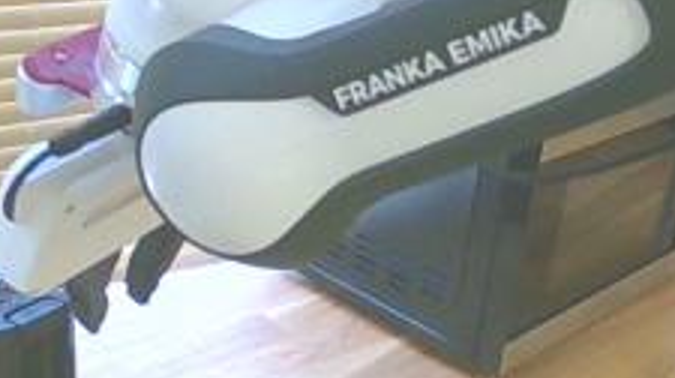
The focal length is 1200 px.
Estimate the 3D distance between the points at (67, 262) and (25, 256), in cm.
2.9
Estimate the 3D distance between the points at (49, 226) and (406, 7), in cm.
24.8
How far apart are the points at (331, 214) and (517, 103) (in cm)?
8.8
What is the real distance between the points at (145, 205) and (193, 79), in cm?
20.5
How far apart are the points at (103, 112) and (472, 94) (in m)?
0.245
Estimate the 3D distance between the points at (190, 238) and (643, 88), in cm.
19.0
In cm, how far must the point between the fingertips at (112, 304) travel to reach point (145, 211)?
12.3
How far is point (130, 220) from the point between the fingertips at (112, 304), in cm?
12.5
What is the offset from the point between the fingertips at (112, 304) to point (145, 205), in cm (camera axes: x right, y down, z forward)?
4.9, -5.6, -10.6
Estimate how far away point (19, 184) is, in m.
0.542
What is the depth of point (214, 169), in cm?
43.9
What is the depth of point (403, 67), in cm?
40.1
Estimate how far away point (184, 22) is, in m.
0.530
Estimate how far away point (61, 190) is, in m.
0.555
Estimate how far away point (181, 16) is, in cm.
52.8
